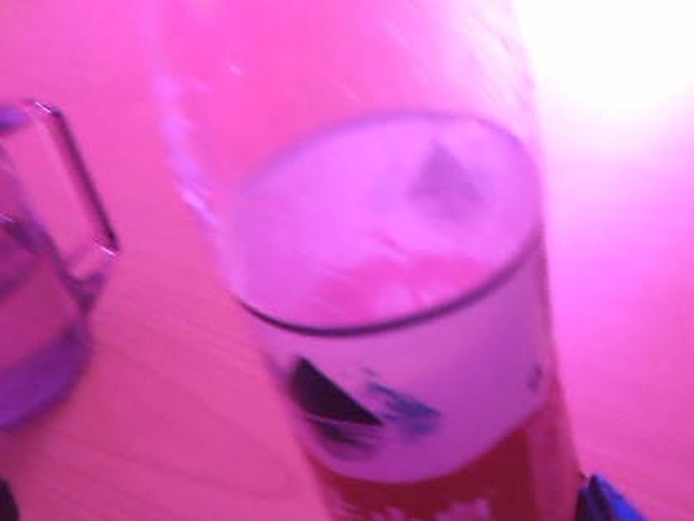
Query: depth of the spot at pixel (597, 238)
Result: 31.8 cm
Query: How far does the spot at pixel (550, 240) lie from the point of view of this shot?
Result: 32.4 cm
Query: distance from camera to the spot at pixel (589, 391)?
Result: 26.1 cm
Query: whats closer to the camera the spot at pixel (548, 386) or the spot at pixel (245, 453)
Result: the spot at pixel (548, 386)
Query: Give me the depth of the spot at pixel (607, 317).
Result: 28.4 cm
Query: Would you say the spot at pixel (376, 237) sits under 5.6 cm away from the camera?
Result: nope
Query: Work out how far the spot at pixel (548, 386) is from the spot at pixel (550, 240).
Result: 17.8 cm
